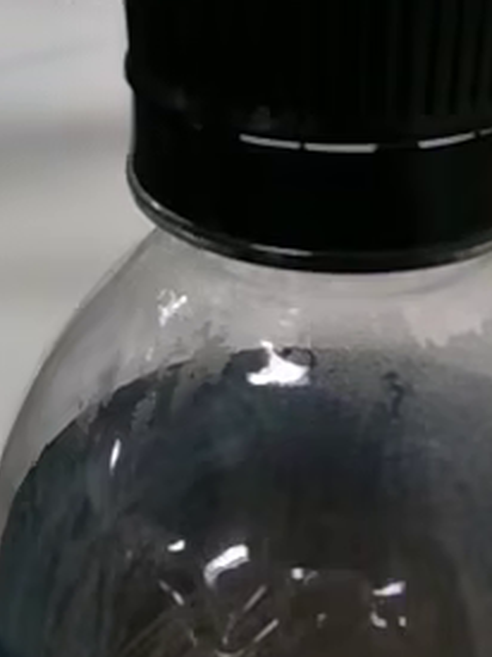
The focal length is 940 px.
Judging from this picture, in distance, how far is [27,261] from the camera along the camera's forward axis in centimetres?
37.8

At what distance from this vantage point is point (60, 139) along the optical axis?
18.77 inches

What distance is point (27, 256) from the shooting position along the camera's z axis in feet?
1.248

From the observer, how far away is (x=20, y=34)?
0.622 m

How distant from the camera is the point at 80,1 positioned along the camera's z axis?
2.241 feet

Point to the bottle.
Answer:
[337,505]

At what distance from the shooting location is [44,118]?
502 mm

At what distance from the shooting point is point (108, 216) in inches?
16.08
